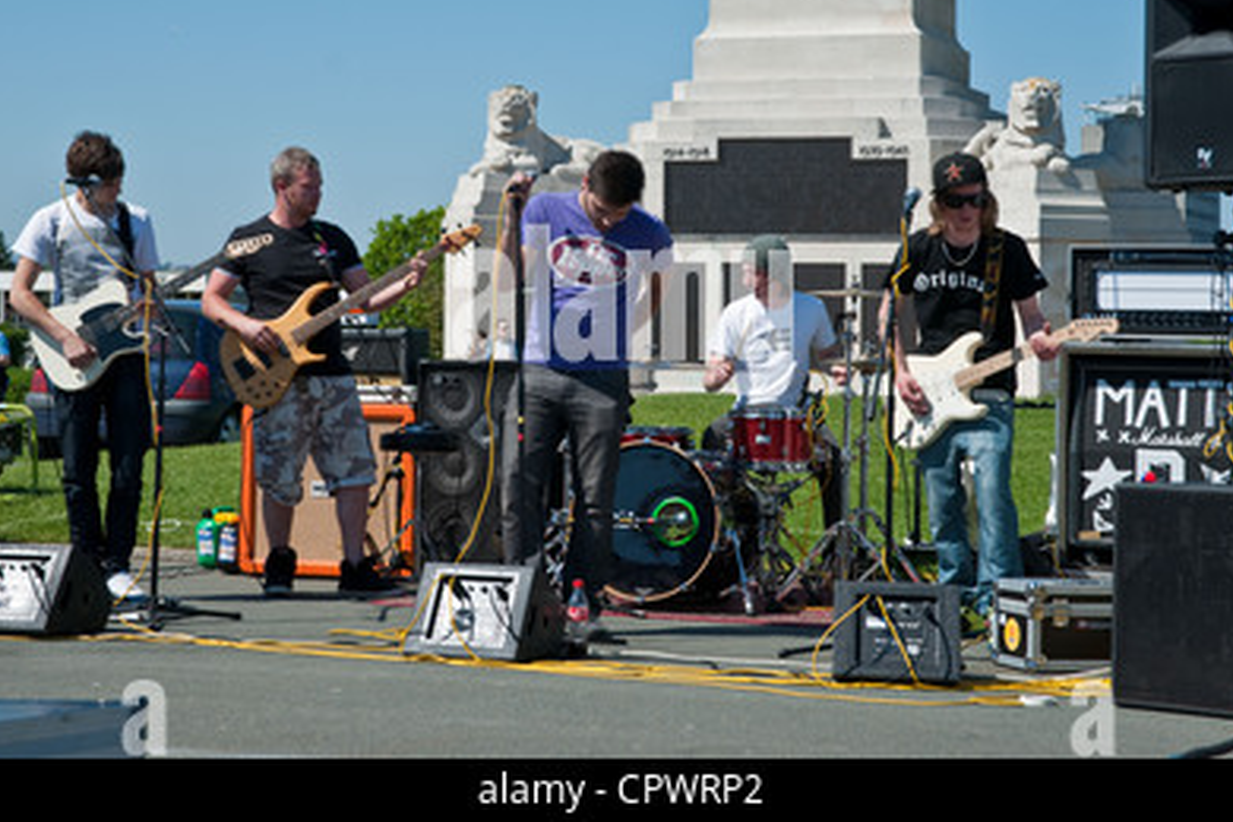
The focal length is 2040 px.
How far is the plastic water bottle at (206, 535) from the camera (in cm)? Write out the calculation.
Opposite edges: (206, 509), (206, 568)
True size ≈ 33.7 cm
Size in pixels = 568 − 509 = 59 px
Distance from the camera = focal length × true size / size in pixels = 2040 × 33.7 / 59 = 1165.2 cm
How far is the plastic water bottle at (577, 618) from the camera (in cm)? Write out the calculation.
Opposite edges: (579, 578), (578, 657)
True size ≈ 32.5 cm
Size in pixels = √((579 − 578)² + (657 − 578)²) = 79 px
Distance from the camera = focal length × true size / size in pixels = 2040 × 32.5 / 79 = 839.2 cm
